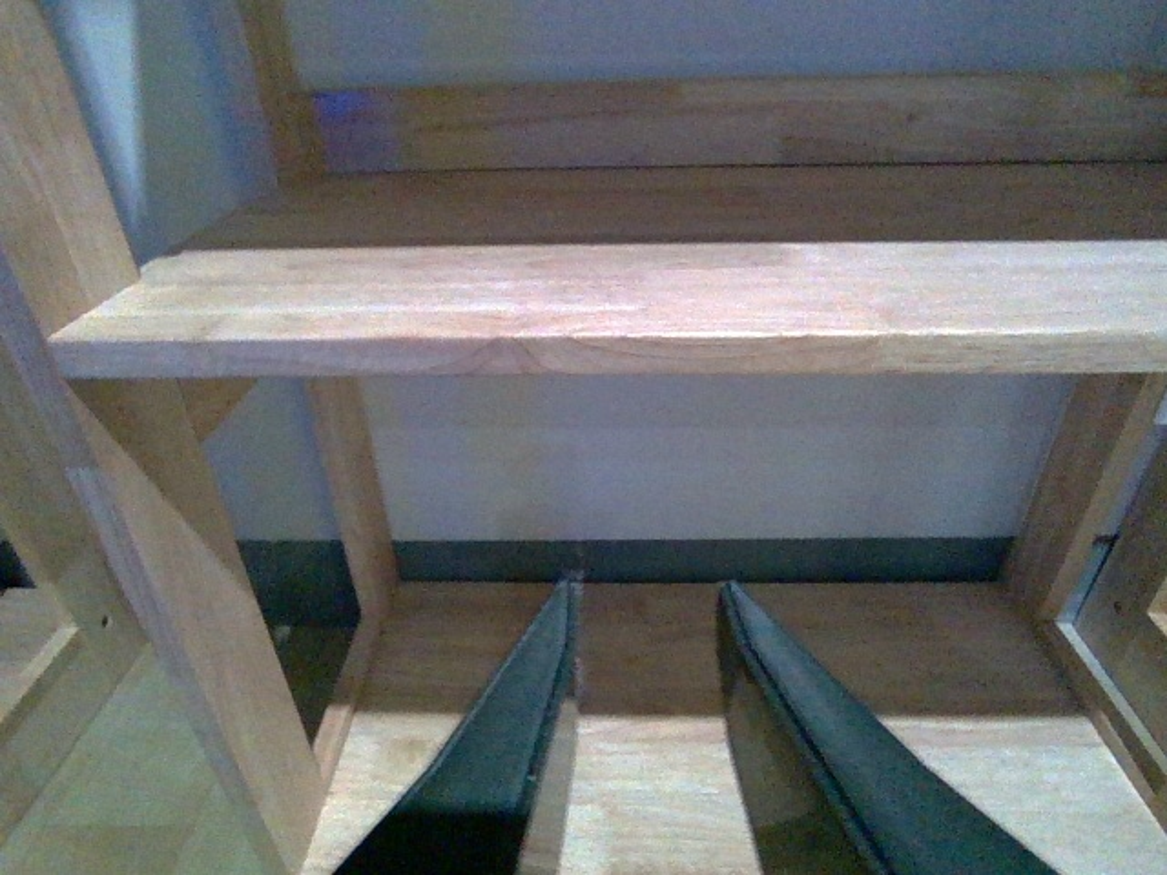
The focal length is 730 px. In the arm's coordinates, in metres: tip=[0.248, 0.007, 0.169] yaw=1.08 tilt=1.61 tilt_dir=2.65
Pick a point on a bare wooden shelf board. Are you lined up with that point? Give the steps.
Bare wooden shelf board: pixel (1018, 268)
Going straight down, the gripper lands at: (641, 792)
Error right in the picture: about 0.186 m
Error up in the picture: about 0.247 m
Picture right, in the arm's axes = (cos(yaw), sin(yaw)) = (cos(1.08), sin(1.08)) = (0.471, 0.882)
Picture up, in the arm's axes = (-sin(yaw), cos(yaw)) = (-0.882, 0.471)
Move = error right * picture right + error up * picture up = 0.186 * (0.471, 0.882) + 0.247 * (-0.882, 0.471) = (-0.130, 0.280) m
Goal = tip + move = (0.248, 0.007) + (-0.130, 0.280) = (0.118, 0.287) m
Length of the move = sqrt((-0.130)^2 + 0.280^2) = 0.309 m
Lined up (within 0.02 m)? 0.309 >= 0.02, so no
